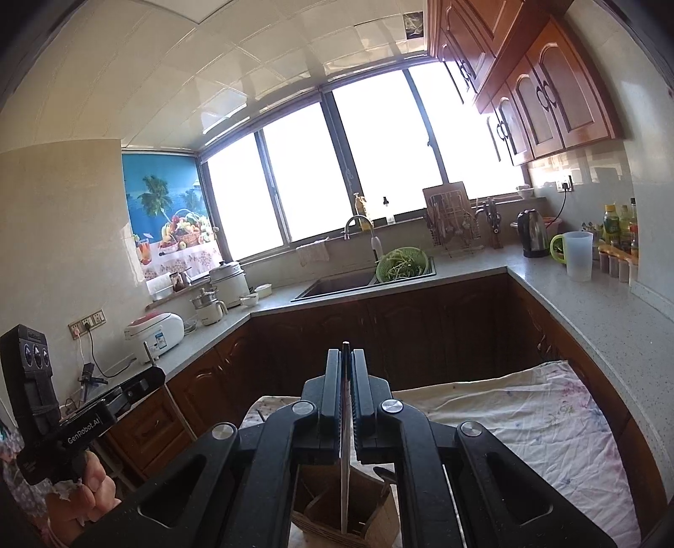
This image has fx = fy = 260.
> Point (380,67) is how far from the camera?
approx. 55.9 in
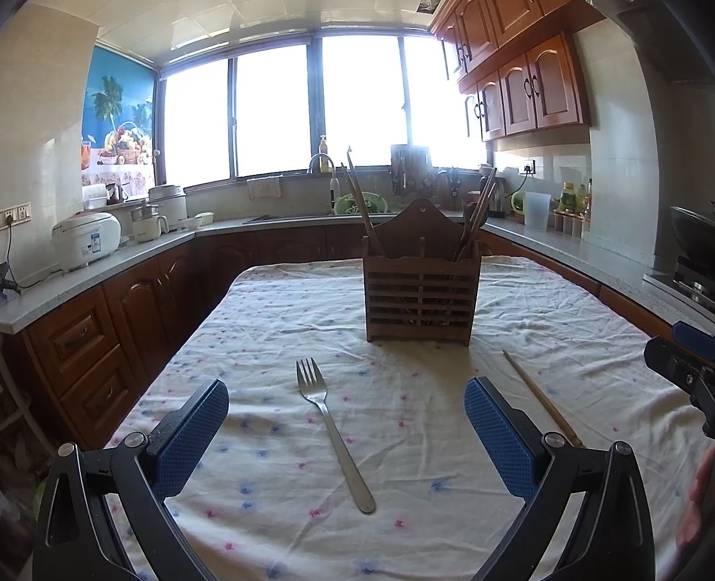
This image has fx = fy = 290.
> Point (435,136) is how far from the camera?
approx. 74.7 in
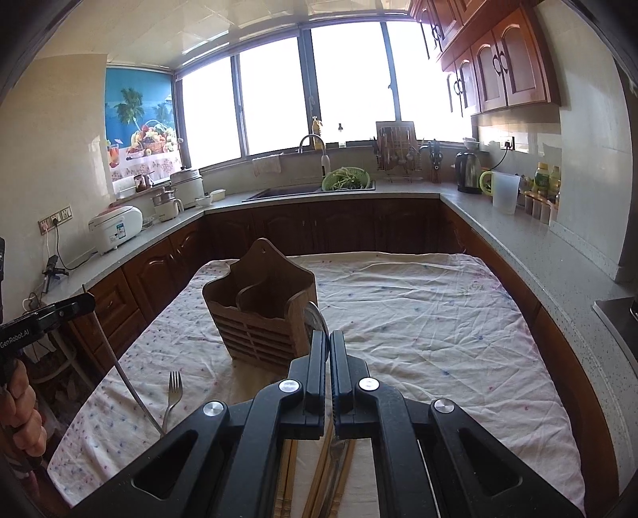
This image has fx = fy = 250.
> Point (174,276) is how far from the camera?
approx. 47.6 in
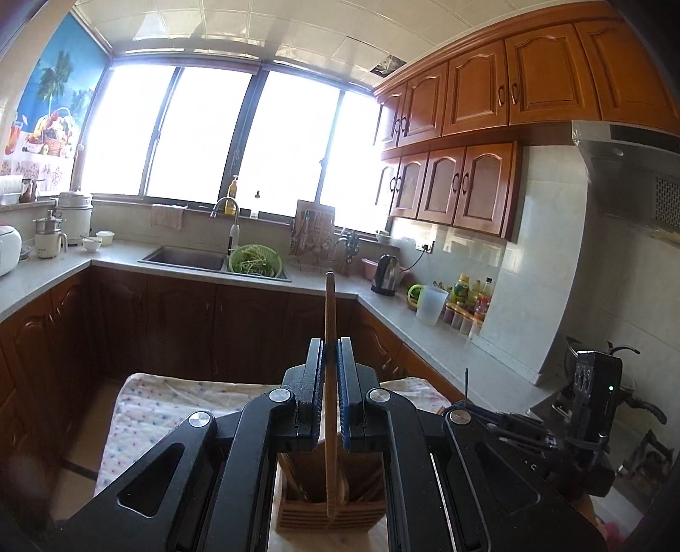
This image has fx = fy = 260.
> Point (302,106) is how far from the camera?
approx. 66.7 in
